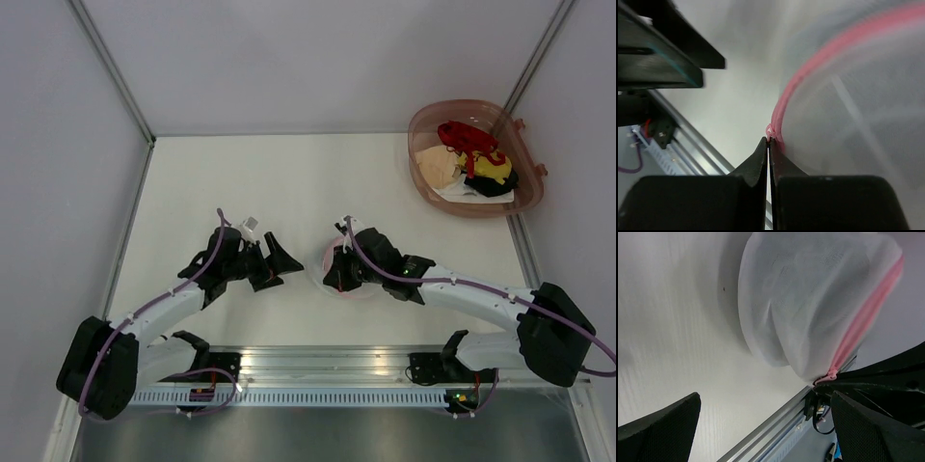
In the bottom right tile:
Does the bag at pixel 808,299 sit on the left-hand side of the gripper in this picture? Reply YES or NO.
NO

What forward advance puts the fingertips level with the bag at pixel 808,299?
7.8 cm

